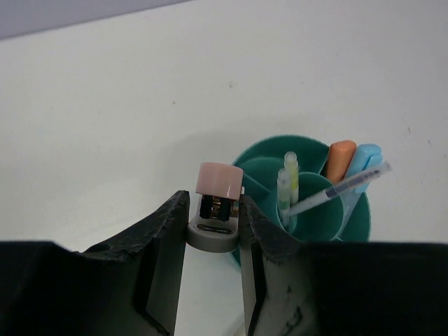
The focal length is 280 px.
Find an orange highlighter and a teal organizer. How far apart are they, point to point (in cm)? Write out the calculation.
Orange highlighter: at (341, 150), depth: about 24.6 cm
Teal organizer: at (319, 224), depth: about 24.8 cm
Offset across the image: about 7.0 cm
Depth offset = 24.8 - 24.6 = 0.2 cm
Distance = sqrt(offset across the image^2 + depth offset^2) = sqrt(7.0^2 + 0.2^2) = 7.0 cm
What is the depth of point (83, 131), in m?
0.33
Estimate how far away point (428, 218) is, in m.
0.38
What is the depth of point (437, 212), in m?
0.39
